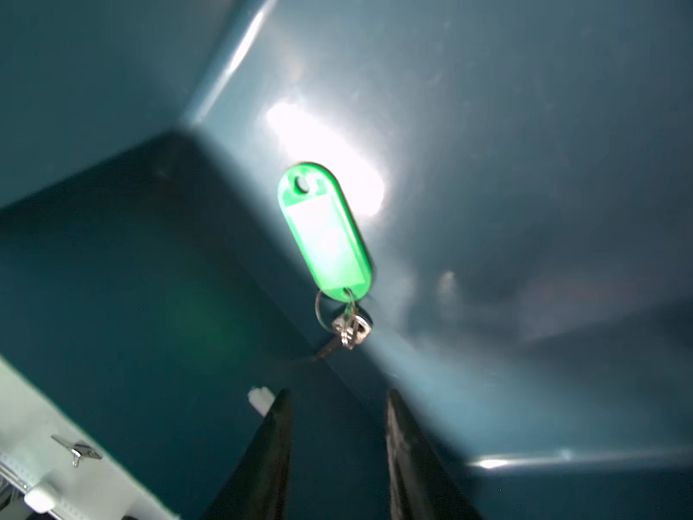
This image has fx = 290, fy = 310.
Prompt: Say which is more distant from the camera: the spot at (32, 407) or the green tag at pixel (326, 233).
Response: The spot at (32, 407)

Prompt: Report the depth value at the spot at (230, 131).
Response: 4.3 inches

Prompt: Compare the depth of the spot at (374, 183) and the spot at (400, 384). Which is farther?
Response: The spot at (400, 384)

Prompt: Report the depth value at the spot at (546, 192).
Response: 3.7 inches

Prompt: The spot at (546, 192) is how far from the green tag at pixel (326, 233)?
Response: 2.9 inches

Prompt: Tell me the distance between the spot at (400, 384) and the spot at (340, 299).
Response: 2.2 inches

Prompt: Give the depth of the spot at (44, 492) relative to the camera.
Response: 17.3 inches

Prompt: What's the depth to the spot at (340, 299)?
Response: 5.3 inches

